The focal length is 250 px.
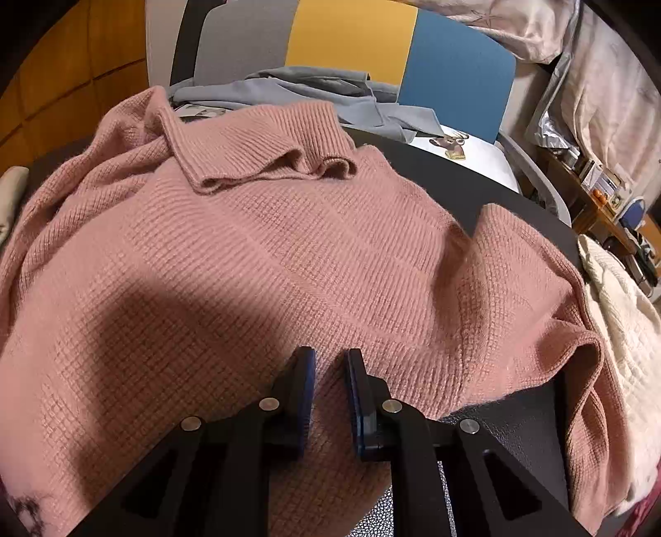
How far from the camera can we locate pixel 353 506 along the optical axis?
0.07 m

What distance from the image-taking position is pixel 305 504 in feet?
0.22

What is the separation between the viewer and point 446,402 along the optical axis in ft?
0.31

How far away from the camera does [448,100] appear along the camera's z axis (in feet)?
1.91

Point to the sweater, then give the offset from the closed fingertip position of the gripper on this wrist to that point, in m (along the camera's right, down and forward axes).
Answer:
(269, 269), offset (-0.030, -0.046, -0.009)

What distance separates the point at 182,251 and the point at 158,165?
0.09 m

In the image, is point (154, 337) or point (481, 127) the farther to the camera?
point (481, 127)

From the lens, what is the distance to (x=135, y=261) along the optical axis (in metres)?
0.09

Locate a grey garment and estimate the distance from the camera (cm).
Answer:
[310, 91], 53.3 cm

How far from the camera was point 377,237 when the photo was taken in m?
0.16

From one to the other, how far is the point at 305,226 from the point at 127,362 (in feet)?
0.38

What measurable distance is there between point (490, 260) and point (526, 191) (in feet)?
2.19

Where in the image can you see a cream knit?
(620, 310)

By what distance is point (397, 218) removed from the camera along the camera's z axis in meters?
0.17

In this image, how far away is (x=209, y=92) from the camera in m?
0.52

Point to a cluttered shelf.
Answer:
(598, 186)

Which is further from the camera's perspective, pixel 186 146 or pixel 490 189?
pixel 490 189

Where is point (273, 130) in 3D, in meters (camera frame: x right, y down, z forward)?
(-0.040, -0.110, 0.150)

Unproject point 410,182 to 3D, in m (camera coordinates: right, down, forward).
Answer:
(0.069, -0.092, 0.200)

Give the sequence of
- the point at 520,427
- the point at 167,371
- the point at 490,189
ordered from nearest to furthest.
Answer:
the point at 167,371, the point at 520,427, the point at 490,189

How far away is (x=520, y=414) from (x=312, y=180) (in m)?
0.22
